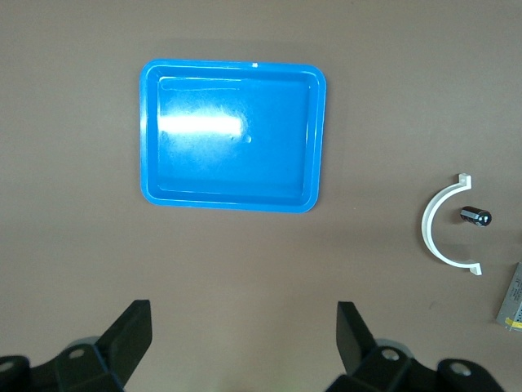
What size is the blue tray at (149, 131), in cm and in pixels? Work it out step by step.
Physical size ≈ 32.9 cm
Edge pixels: (140, 131), (321, 139)
Size in the image = √((321 - 140)² + (139 - 131)²) = 181 px
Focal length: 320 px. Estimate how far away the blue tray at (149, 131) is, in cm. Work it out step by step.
Distance = focal length × physical size / size in the image = 320 × 32.9 / 181 = 58.2 cm
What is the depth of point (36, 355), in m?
0.688
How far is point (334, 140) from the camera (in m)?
0.592
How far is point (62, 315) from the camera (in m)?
0.670
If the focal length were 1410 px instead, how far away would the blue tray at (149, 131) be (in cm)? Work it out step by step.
Distance = focal length × physical size / size in the image = 1410 × 32.9 / 181 = 256.3 cm
